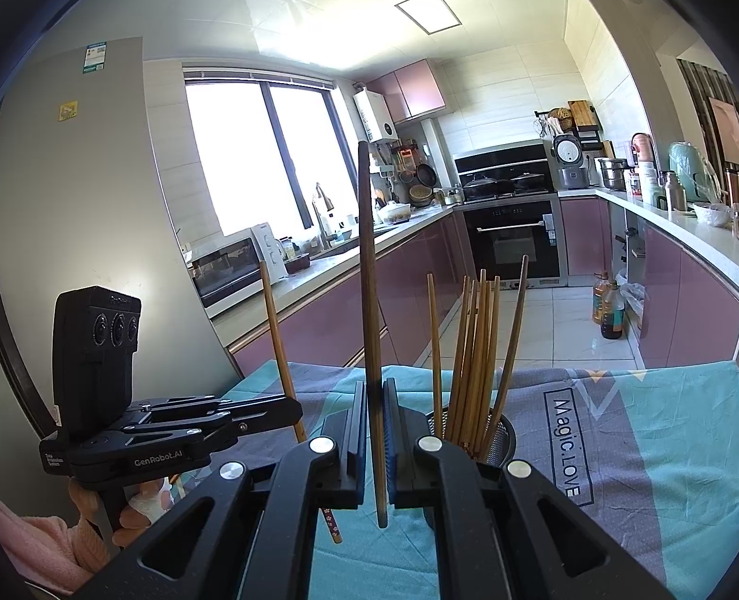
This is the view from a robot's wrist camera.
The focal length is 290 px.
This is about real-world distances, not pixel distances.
I want to know how far pixel (531, 177) is from pixel (469, 385).
The 3D distance between pixel (531, 177) and pixel (469, 385) comes to 231 centimeters.
how far away is pixel (262, 477) from the camera in this shot
Measured from the camera, pixel (262, 477) is 7 centimeters away.
How far does pixel (531, 177) lie from the point of view of this shot?
From the viewpoint of this photo, pixel (531, 177) is 188 centimeters away.
camera to pixel (579, 319) distance pls
The picture puts pixel (579, 319) at a depth of 150 centimeters.
How far are pixel (493, 341) and pixel (445, 256) from each other?
Taking depth into account, pixel (493, 341) and pixel (445, 256) are 194 centimeters apart.
Can you tell if pixel (445, 256) is more than 100 centimeters away from the camera?
Yes.
